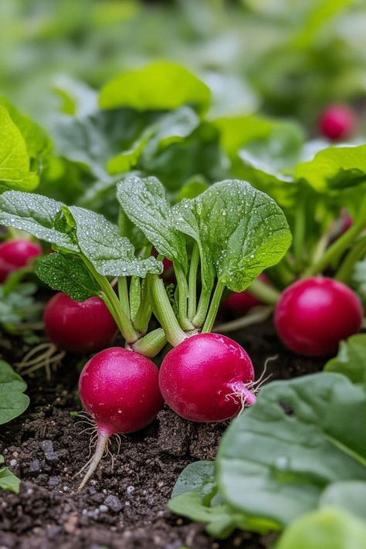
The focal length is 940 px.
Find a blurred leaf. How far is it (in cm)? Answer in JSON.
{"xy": [155, 89], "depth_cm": 46.7}
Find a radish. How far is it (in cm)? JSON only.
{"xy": [119, 396], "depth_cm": 34.0}
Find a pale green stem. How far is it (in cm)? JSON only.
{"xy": [113, 304], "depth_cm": 35.3}
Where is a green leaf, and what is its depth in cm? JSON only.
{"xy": [233, 232], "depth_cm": 34.6}
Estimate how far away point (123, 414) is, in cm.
34.2
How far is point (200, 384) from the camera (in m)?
0.33
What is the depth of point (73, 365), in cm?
40.4
